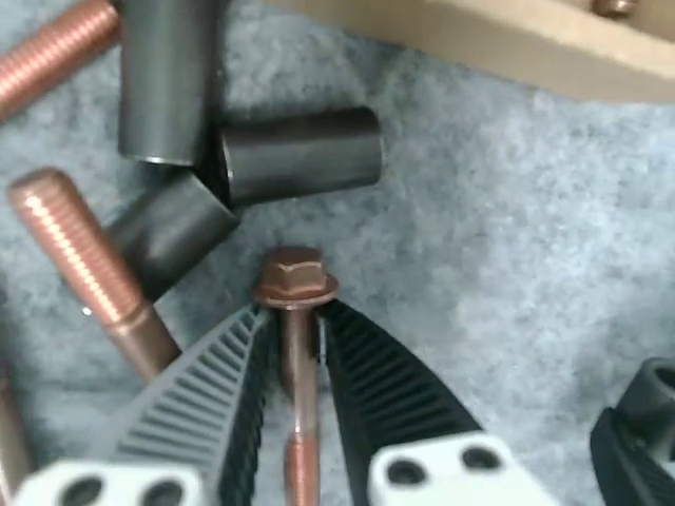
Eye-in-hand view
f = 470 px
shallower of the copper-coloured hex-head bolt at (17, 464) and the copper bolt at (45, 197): The copper bolt.
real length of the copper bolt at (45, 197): 4.2 centimeters.
